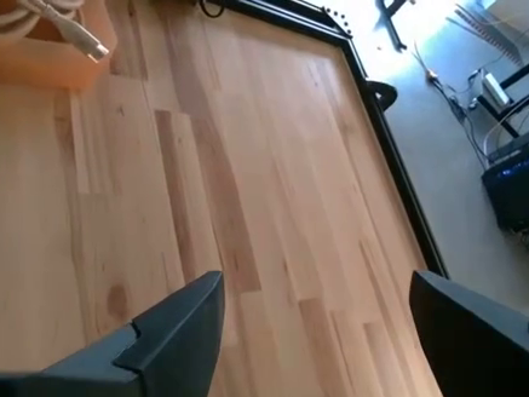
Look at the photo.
how much further does the gripper need to advance to be level with the tray
=> I'd say 268 millimeters.
